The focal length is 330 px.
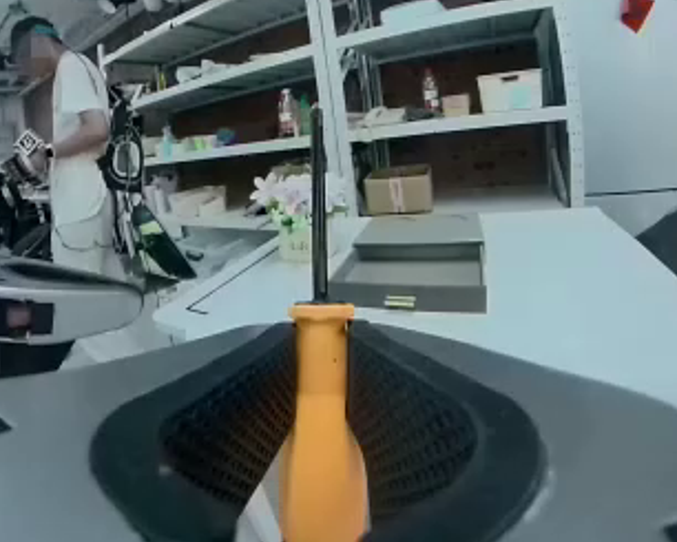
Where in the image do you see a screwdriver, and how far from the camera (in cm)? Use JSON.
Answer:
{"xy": [319, 450], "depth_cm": 12.3}

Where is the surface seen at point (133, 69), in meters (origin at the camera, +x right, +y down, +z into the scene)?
(-1.813, -1.642, 2.245)

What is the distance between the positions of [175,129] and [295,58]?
1786mm

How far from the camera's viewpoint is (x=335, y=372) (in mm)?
121

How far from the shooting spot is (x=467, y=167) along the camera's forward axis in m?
1.813

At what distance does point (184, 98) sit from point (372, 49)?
1318 mm

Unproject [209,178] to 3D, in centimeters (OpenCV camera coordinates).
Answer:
(-105.8, -71.5, 253.6)

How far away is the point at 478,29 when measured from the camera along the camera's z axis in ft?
3.932

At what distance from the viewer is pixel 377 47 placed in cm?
132.7

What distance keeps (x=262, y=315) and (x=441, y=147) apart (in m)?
1.669

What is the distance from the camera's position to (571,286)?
46.4cm

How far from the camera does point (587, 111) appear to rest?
1017 millimetres

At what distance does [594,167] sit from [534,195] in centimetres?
40.4

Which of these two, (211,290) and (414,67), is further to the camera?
(414,67)

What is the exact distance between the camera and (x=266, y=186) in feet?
2.075

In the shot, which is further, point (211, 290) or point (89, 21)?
point (89, 21)

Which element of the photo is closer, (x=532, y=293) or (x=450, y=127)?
(x=532, y=293)

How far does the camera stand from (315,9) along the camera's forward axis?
45.88 inches
